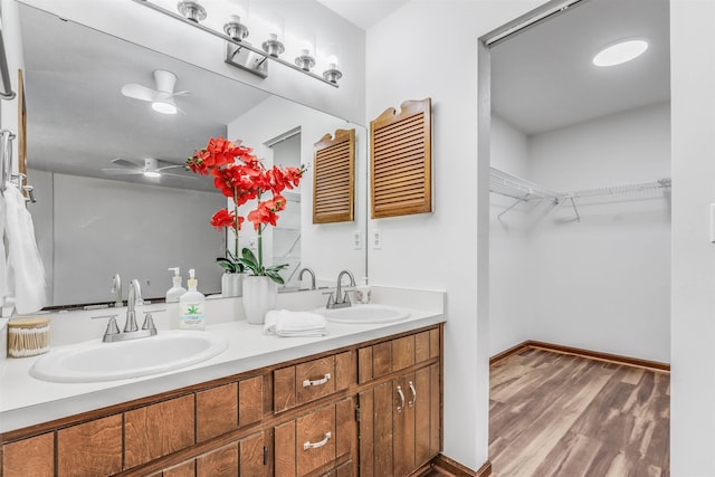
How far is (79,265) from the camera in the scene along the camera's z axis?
1.27 metres

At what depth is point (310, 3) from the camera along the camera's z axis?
79.1 inches

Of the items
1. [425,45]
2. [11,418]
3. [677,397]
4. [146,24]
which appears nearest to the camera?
[11,418]

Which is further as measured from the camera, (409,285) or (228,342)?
(409,285)

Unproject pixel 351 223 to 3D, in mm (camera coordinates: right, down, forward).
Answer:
(-40, -94, 2236)

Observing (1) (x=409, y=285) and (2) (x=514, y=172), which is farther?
(2) (x=514, y=172)

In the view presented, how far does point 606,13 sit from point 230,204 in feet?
7.76

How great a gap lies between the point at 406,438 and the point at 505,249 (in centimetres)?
252

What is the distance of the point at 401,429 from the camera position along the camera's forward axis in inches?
62.3

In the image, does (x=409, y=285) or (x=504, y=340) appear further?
(x=504, y=340)

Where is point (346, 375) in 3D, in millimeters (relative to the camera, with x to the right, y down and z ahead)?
(-41, 535, 1352)

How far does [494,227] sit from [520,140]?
1.20 meters

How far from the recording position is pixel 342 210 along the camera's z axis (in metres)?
2.20

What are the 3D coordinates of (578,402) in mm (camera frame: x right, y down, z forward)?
(1648, 1227, 2594)

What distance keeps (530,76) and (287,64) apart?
2.00 m

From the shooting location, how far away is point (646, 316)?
328cm

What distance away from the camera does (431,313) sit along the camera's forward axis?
180 cm

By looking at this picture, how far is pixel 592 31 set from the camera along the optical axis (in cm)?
218

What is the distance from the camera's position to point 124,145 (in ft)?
4.56

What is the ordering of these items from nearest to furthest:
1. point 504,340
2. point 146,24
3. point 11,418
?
point 11,418 → point 146,24 → point 504,340

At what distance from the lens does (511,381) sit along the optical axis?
3.00 m

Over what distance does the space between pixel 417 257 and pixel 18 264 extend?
1.62 metres

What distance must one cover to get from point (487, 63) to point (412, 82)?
1.36 feet
